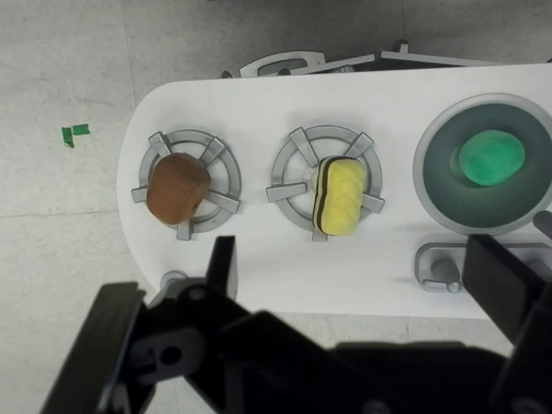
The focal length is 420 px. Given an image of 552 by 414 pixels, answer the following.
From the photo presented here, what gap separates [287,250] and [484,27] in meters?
0.690

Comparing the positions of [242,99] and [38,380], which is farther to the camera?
[38,380]

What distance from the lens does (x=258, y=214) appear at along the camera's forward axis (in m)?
0.538

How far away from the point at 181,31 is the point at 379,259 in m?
0.707

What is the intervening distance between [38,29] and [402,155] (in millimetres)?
921

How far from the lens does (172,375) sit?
0.379ft

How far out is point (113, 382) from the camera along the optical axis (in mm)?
84

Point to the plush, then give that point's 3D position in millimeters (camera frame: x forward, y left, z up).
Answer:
[342,198], at (441, -70, 9)

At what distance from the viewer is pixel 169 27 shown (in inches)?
37.22

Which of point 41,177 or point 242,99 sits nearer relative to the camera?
point 242,99

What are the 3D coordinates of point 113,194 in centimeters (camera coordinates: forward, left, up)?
(105.8, 40.6, 3.2)

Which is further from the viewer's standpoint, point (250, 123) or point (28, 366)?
point (28, 366)

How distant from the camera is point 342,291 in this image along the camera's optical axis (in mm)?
546

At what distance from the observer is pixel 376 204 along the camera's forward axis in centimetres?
49.2

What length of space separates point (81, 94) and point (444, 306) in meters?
0.912

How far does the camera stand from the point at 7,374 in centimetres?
121.0

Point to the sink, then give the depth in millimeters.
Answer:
[429, 201], 498 millimeters

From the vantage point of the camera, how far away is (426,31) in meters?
0.897

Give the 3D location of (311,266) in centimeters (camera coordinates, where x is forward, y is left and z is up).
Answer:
(54.3, -4.6, -7.7)
